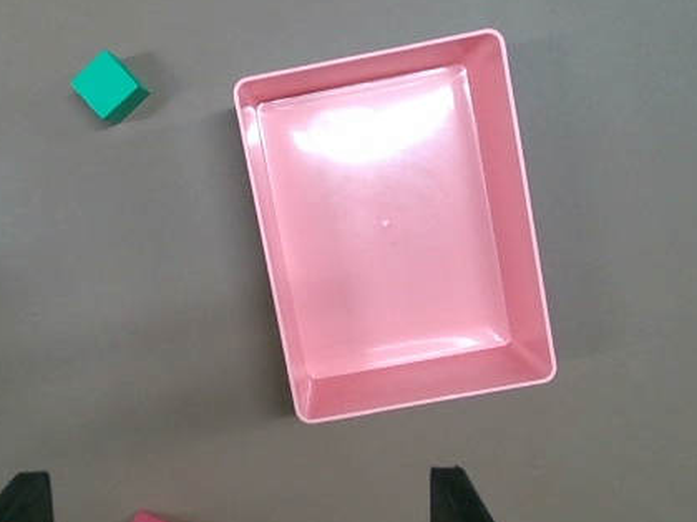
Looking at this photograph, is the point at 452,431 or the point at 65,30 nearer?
the point at 65,30

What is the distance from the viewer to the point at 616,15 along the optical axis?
2.180 ft

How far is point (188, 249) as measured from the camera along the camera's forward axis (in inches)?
26.32

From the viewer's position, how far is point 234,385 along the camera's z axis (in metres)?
0.690

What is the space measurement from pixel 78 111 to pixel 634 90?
0.572m

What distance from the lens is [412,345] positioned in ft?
2.281

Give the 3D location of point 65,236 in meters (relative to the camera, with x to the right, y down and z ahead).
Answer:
(-0.302, -0.026, 0.659)

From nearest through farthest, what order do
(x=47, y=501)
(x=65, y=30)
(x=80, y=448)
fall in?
(x=47, y=501)
(x=65, y=30)
(x=80, y=448)

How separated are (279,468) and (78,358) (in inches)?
9.84

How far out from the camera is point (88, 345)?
2.214 feet

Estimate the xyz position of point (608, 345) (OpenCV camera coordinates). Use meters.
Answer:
(0.272, 0.089, 0.707)

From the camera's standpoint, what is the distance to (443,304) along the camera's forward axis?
0.691m

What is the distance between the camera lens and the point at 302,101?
65.4 centimetres

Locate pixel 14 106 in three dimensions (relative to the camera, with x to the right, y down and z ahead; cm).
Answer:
(-35.2, -16.2, 63.8)

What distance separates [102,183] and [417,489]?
475 mm

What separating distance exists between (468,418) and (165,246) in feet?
1.227

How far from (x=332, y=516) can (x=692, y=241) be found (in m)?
0.480

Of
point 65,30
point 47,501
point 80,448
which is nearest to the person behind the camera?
point 47,501

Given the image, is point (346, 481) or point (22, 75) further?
point (346, 481)

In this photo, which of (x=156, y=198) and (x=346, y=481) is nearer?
(x=156, y=198)

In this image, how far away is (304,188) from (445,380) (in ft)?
0.784

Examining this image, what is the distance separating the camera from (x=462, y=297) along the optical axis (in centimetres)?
69.1

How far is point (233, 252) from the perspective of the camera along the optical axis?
67.2cm
